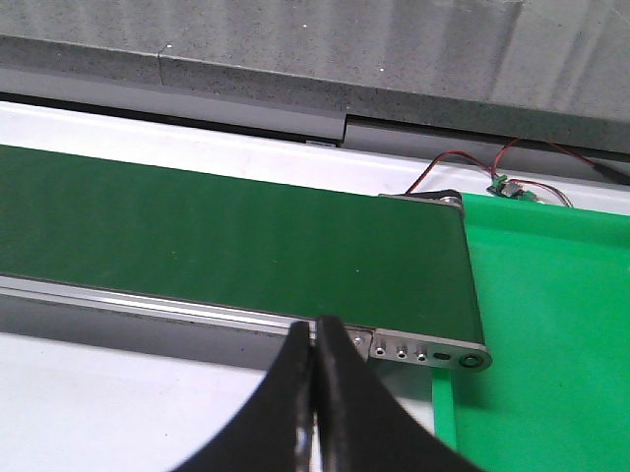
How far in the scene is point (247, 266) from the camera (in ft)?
1.201

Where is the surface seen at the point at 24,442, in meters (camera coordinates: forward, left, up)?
(0.332, 0.202, -0.149)

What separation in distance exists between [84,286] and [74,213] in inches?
3.11

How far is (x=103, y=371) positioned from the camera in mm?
375

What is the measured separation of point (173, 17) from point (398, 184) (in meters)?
0.351

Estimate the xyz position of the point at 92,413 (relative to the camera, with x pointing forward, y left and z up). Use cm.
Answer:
(35.0, 16.3, -13.5)

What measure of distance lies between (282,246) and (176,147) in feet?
0.837

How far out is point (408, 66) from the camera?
0.559 m

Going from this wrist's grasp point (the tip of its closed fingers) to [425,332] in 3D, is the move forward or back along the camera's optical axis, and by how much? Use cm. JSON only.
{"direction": "forward", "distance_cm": 21.3}

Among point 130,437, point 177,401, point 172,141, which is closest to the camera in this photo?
point 130,437

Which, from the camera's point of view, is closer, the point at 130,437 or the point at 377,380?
the point at 377,380

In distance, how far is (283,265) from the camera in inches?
14.54

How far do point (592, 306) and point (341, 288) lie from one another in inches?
9.51

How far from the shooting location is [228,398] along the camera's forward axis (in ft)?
1.209

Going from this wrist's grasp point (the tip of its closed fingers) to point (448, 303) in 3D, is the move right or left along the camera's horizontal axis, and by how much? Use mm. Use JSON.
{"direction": "right", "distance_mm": 93}

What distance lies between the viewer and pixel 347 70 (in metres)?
0.540

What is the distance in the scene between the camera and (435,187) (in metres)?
0.542

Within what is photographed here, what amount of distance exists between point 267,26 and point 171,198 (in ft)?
1.015

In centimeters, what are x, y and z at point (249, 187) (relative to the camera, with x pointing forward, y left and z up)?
(43.3, 6.3, 3.5)

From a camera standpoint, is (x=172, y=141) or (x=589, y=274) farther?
(x=172, y=141)

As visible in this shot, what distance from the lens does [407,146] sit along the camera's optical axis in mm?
571

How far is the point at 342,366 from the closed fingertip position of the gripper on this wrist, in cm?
2.9

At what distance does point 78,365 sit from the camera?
0.377 m

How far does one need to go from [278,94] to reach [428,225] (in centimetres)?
23.9

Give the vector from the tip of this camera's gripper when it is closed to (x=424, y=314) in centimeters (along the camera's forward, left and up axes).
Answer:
(22.5, -7.4, -3.1)

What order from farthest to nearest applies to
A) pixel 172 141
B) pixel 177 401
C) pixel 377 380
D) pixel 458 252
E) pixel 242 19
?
1. pixel 242 19
2. pixel 172 141
3. pixel 458 252
4. pixel 177 401
5. pixel 377 380

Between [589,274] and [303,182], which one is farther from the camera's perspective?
[303,182]
